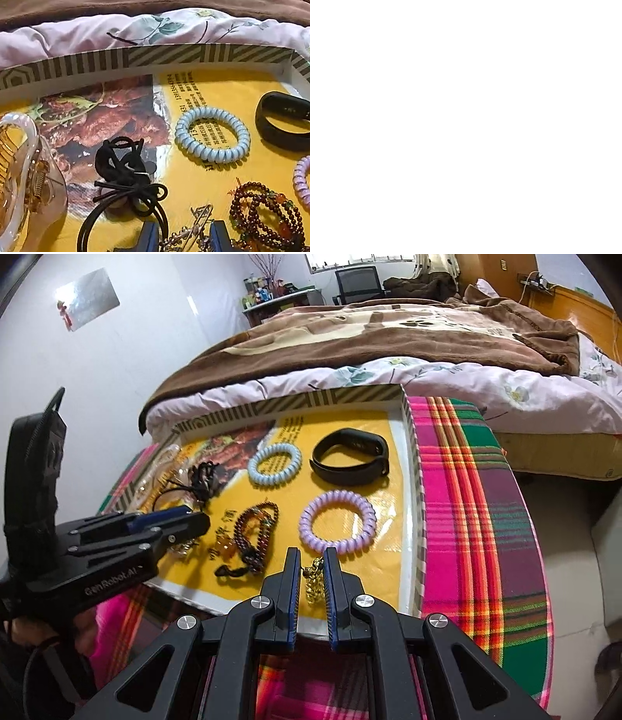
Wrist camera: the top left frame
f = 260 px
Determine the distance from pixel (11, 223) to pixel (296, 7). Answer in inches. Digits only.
35.6
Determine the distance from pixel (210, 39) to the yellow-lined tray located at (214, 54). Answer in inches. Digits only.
10.0
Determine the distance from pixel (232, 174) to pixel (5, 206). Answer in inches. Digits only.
5.8
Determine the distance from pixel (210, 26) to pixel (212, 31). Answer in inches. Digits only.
0.5
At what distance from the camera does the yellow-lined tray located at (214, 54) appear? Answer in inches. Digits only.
9.3
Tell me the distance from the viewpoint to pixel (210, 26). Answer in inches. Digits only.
18.4
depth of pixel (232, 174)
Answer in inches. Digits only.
6.5
